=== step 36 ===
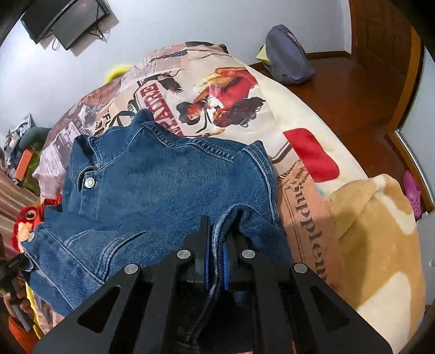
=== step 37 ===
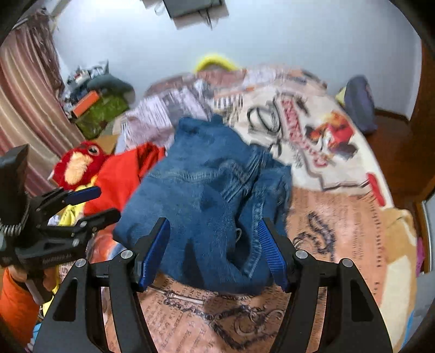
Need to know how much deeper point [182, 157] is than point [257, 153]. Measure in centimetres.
4.2 centimetres
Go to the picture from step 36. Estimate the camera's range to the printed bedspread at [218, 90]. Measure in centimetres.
28.6 centimetres
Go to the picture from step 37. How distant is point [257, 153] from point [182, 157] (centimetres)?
11.9 centimetres
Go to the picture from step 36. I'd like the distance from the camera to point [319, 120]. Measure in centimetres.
23.3 centimetres
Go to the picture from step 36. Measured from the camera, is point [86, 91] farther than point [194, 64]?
Yes
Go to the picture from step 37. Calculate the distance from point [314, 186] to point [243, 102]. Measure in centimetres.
31.9 centimetres
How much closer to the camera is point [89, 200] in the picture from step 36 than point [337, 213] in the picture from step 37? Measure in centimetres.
3.7 centimetres
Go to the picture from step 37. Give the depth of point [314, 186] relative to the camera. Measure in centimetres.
26.8 centimetres
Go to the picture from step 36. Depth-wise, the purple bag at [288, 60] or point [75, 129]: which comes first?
Point [75, 129]
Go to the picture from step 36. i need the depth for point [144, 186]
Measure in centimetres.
18.2 centimetres
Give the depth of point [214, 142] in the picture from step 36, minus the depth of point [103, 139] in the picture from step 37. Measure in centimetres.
-61.4 centimetres
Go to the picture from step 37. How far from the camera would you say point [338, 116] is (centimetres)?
36.4 centimetres
